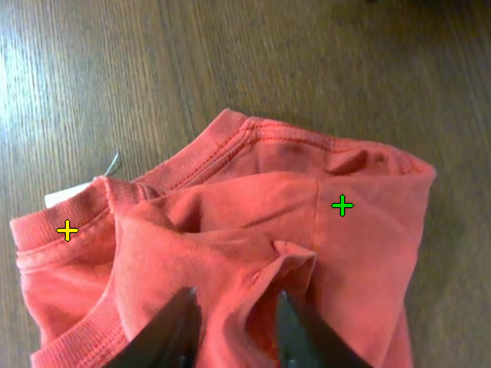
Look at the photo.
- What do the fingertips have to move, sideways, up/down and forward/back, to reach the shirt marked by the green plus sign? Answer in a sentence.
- For the jaws to reach the shirt marked by the green plus sign, they need to travel 41 millimeters right, 10 millimeters up and 41 millimeters forward.
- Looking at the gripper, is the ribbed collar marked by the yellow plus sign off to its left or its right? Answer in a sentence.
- Relative to the gripper, the ribbed collar marked by the yellow plus sign is on the left.
